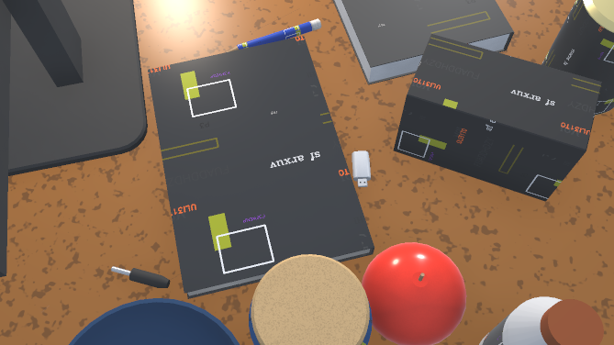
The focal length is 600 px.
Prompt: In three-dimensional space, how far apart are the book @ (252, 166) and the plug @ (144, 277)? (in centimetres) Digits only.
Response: 12.7

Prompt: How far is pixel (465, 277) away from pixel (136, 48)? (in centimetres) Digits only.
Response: 37.1

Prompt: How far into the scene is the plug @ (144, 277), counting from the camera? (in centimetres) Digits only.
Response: 46.7

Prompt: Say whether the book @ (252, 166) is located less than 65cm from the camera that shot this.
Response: Yes.

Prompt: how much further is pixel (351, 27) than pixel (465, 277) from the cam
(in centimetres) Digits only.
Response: 9.8

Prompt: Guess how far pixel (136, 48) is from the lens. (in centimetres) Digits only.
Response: 57.8

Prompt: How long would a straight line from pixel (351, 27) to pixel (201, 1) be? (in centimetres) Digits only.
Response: 16.4

